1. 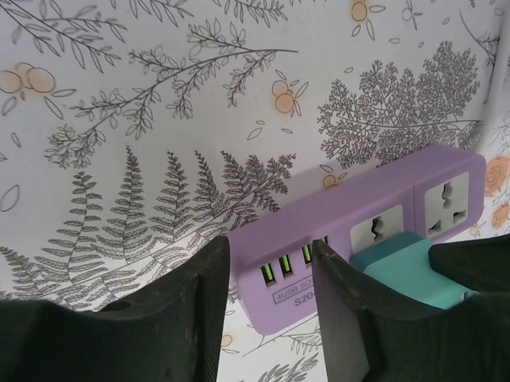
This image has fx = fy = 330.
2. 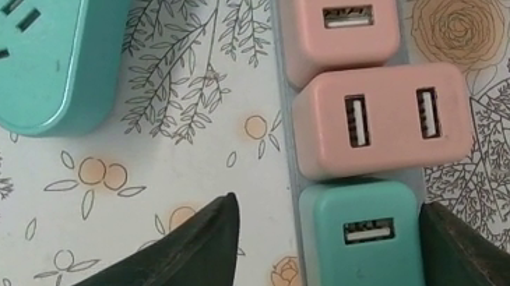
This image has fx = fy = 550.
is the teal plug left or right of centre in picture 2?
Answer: Right
